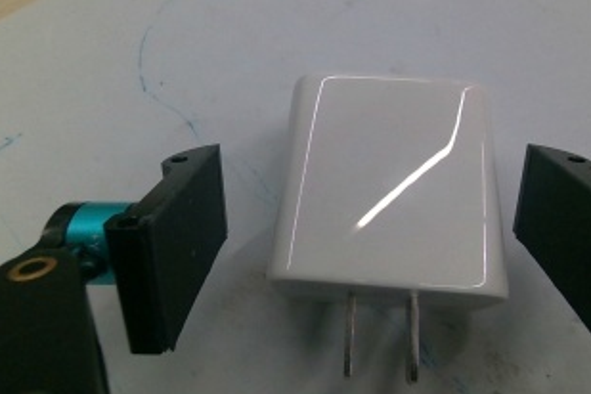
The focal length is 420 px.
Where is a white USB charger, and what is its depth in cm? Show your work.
Location: (389, 224)
Endpoints: (278, 223), (500, 235)
Size in pixels = sqrt((500 - 278)^2 + (235 - 223)^2) = 222 px
True size: about 4.3 cm
Distance from the camera = focal length * true size / size in pixels = 420 * 4.3 / 222 = 8.1 cm
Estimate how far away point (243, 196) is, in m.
0.111
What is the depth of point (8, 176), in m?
0.113
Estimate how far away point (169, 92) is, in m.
0.126
